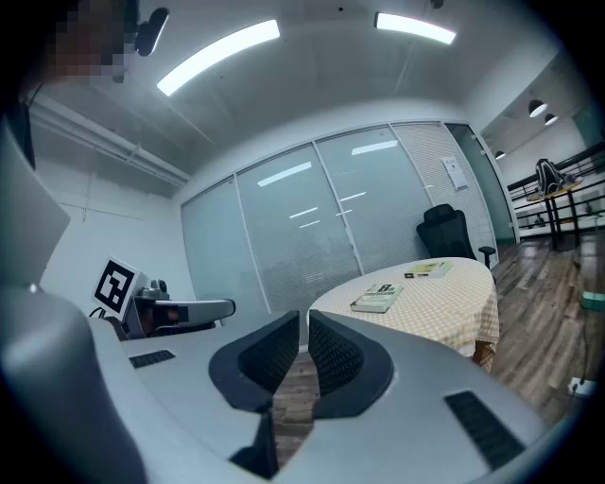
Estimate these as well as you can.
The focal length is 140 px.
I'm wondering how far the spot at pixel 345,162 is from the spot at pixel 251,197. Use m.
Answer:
1.18 meters.
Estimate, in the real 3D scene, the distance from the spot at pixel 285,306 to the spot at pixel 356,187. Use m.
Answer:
1.52 meters.
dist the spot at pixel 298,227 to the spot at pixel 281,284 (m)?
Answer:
0.64 meters.
